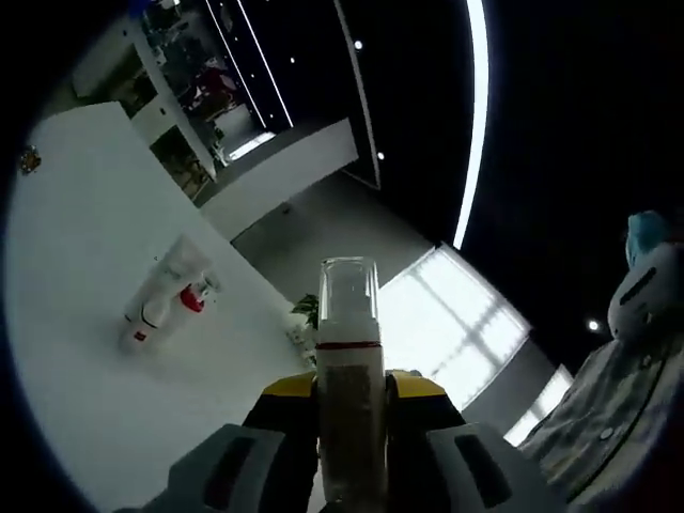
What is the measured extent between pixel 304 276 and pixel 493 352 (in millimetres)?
2477

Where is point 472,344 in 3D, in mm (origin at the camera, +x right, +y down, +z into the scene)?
(1325, 816, 2128)

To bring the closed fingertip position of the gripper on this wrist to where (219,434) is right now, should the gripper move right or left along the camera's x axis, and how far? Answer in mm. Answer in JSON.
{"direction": "left", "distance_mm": 39}

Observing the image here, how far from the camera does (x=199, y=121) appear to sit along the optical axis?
207.6 cm

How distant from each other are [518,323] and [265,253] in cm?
352.0

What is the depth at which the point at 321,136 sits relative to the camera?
2.393 meters

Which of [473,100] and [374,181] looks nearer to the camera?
[473,100]

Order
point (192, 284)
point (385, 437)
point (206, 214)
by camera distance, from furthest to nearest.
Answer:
point (206, 214) > point (192, 284) > point (385, 437)

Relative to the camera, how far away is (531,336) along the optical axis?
1967 millimetres

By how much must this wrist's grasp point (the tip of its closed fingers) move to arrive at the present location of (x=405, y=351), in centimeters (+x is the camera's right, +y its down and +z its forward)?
(57.6, 81.6, 214.2)

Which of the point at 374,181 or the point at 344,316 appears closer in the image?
the point at 344,316

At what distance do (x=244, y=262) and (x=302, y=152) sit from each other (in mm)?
1865

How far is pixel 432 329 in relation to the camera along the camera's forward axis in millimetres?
2319

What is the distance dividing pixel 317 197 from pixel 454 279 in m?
2.428

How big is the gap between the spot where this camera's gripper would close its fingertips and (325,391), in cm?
4.1

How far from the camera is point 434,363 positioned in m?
2.127

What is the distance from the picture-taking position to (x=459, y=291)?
2.468 metres

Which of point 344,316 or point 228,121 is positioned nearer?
point 344,316

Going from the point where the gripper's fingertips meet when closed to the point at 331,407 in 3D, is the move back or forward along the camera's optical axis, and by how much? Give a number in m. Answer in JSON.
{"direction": "back", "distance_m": 0.044}

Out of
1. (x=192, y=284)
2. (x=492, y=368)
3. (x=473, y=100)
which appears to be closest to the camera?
(x=192, y=284)

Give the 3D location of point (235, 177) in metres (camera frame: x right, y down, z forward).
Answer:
(-1.340, -1.062, 2.199)

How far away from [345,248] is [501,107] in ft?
8.061

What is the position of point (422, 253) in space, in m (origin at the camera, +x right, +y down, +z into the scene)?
(0.899, -0.207, 2.774)

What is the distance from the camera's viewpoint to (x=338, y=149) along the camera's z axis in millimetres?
2642

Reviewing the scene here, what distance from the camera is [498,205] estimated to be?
1872 millimetres

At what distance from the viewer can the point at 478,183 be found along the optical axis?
5.233ft

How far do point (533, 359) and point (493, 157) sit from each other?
2236 millimetres
